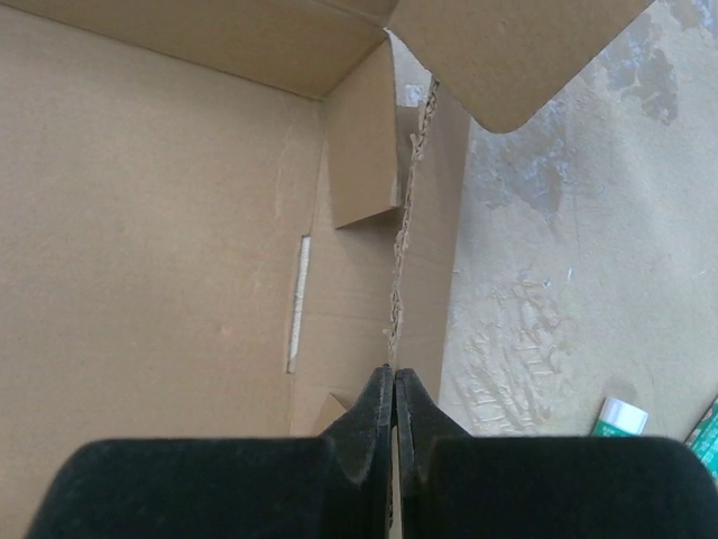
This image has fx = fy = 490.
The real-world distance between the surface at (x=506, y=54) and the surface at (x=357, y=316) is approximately 12.3 centimetres.
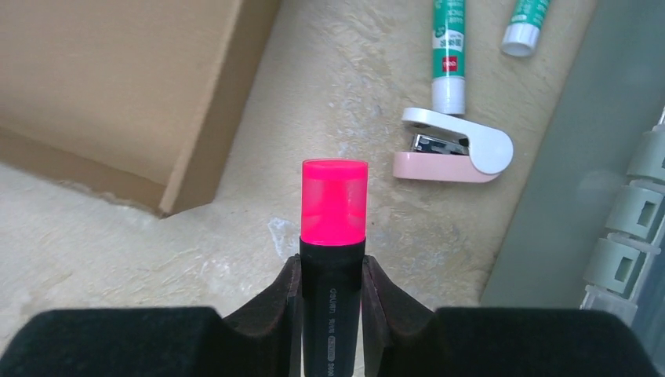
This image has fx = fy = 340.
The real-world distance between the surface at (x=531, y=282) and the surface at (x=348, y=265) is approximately 10.8 centimetres.
